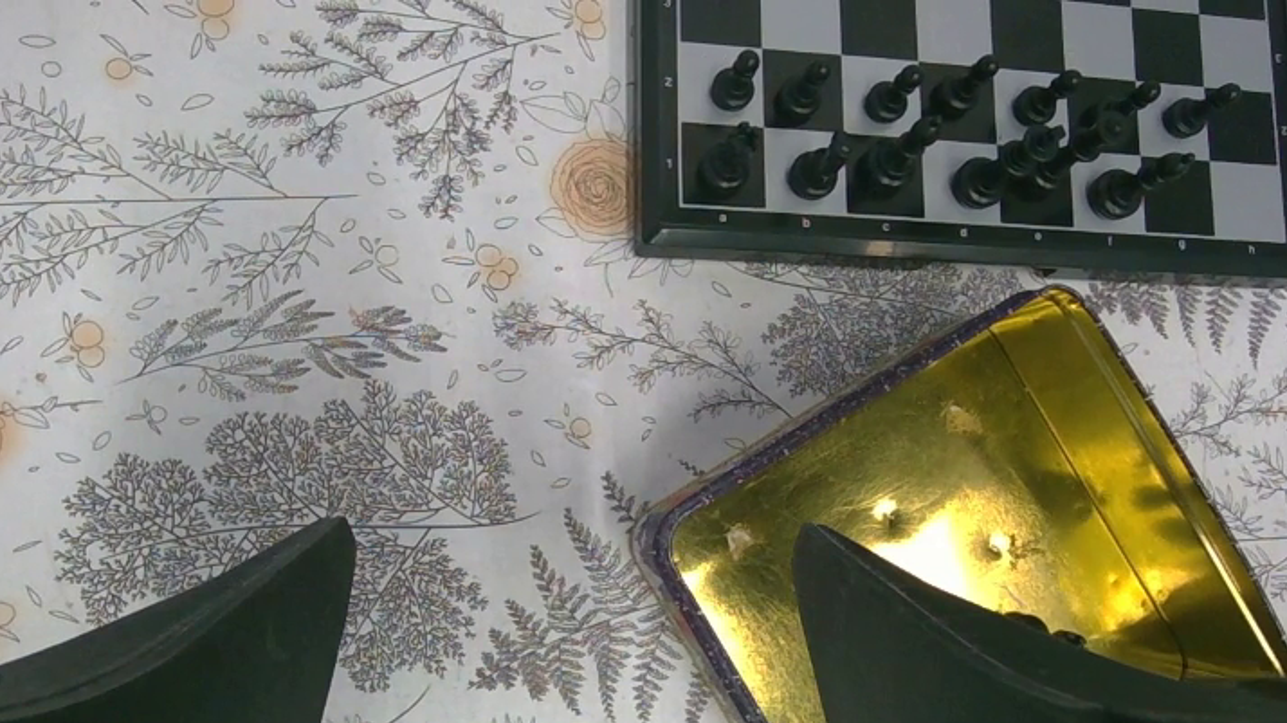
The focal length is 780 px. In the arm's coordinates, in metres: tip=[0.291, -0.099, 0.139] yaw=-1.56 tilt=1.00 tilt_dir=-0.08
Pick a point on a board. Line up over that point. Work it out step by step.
Board: at (1217, 224)
Going straight down, the gripper lands at: (531, 536)
Gap right in the picture ≈ 0.275 m
Gap up in the picture ≈ 0.124 m
Picture right, in the arm's axes = (cos(yaw), sin(yaw)) = (cos(-1.56), sin(-1.56)) = (0.011, -1.000)
Picture up, in the arm's axes = (-sin(yaw), cos(yaw)) = (1.000, 0.011)
Move = gap right × picture right + gap up × picture up = 0.275 × (0.011, -1.000) + 0.124 × (1.000, 0.011) = (0.127, -0.274) m
Goal = tip + move = (0.291, -0.099) + (0.127, -0.274) = (0.418, -0.373) m
Distance to move = √(0.127² + (-0.274)²) = 0.302 m
Lined up to begin with (within 0.02 m)? 0.302 ≥ 0.02, so no
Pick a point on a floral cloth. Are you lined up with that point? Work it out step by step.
Floral cloth: at (242, 296)
Going straight down, the gripper lands at: (531, 536)
Gap right in the picture ≈ -0.104 m
Gap up in the picture ≈ 0.084 m
Picture right, in the arm's axes = (cos(yaw), sin(yaw)) = (cos(-1.56), sin(-1.56)) = (0.011, -1.000)
Picture up, in the arm's axes = (-sin(yaw), cos(yaw)) = (1.000, 0.011)
Move = gap right × picture right + gap up × picture up = -0.104 × (0.011, -1.000) + 0.084 × (1.000, 0.011) = (0.083, 0.105) m
Goal = tip + move = (0.291, -0.099) + (0.083, 0.105) = (0.374, 0.006) m
Distance to move = √(0.083² + 0.105²) = 0.134 m
Lined up (within 0.02 m)? 0.134 ≥ 0.02, so no
